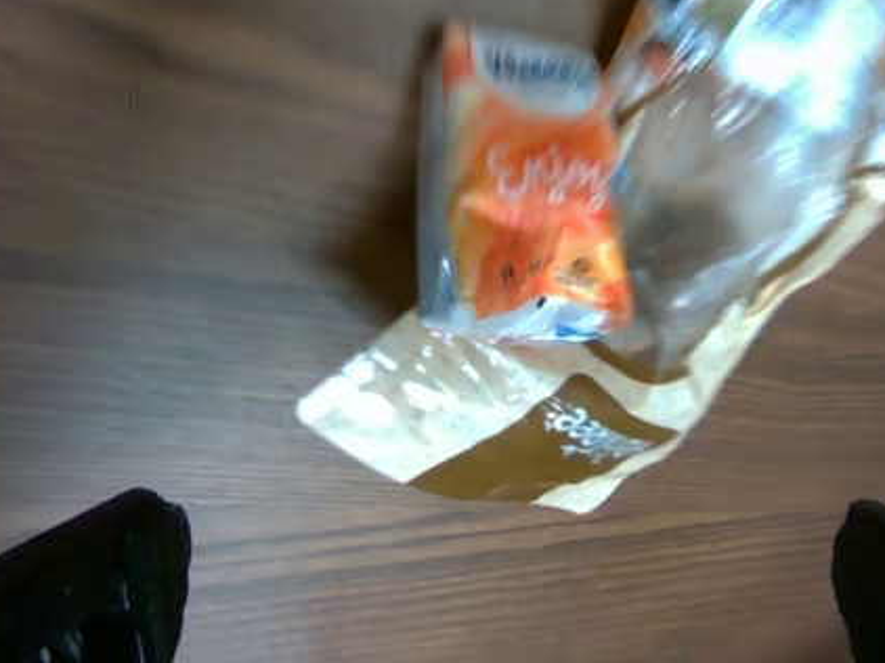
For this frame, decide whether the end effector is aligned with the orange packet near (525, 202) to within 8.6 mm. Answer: no
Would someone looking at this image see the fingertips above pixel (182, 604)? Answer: yes
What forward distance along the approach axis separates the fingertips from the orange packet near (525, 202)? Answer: 82 mm
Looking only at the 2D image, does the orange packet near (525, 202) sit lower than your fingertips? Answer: no
